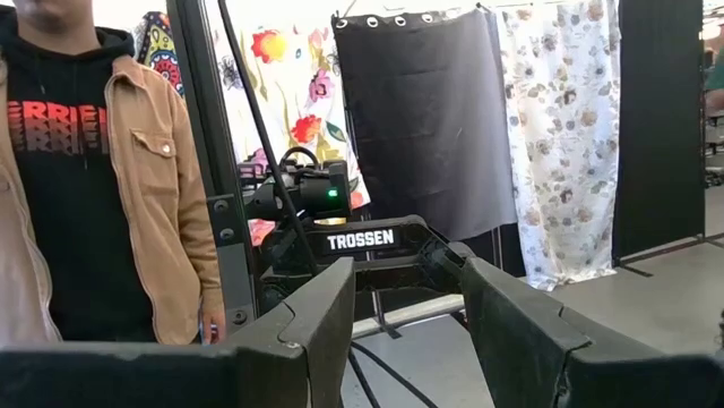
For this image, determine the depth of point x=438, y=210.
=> 7.6 ft.
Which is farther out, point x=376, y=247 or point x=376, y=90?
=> Point x=376, y=90.
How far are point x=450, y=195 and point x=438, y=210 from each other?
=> 0.4 ft.
